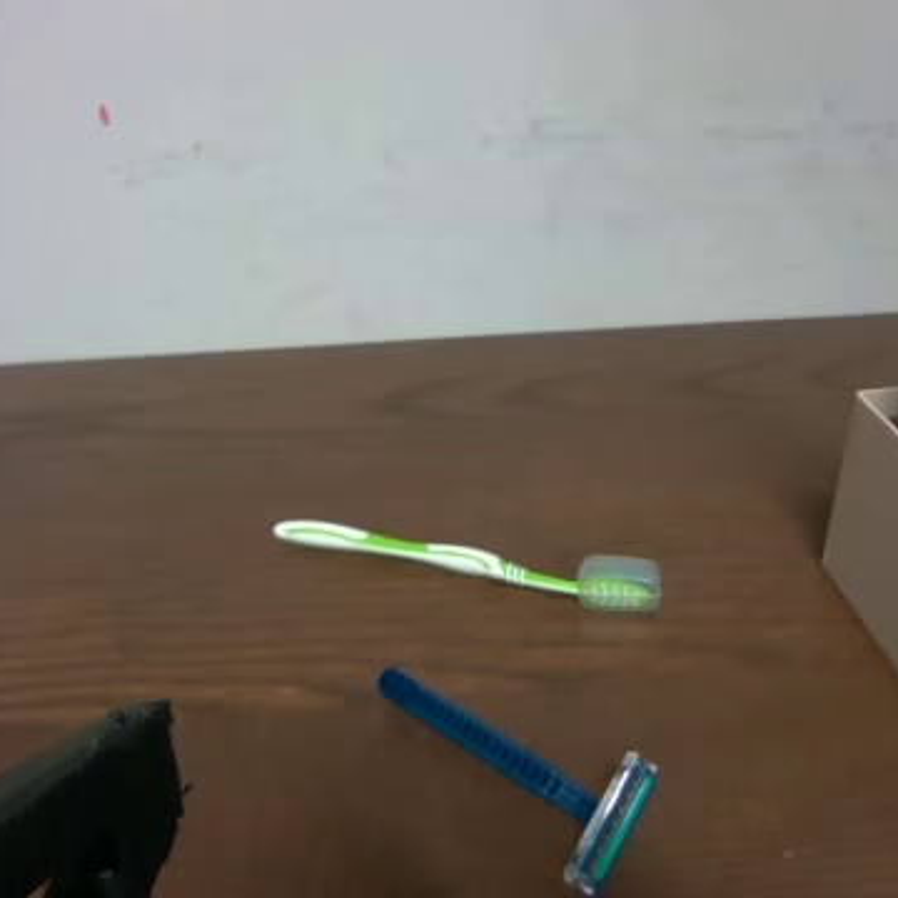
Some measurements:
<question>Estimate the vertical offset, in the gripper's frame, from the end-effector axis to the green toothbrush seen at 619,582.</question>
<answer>Down: 13.6 cm</answer>
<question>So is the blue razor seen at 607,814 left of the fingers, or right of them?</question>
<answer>Right</answer>
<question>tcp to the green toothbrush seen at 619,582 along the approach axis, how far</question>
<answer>22.3 cm</answer>
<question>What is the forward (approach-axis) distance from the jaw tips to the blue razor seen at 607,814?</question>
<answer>11.0 cm</answer>
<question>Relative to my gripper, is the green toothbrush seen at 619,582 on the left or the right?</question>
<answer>Right</answer>
